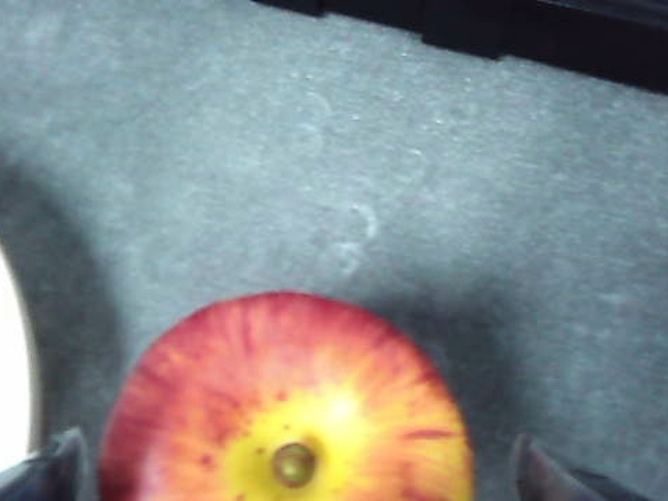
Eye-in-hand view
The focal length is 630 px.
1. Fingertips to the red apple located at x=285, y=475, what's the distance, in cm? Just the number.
3.3
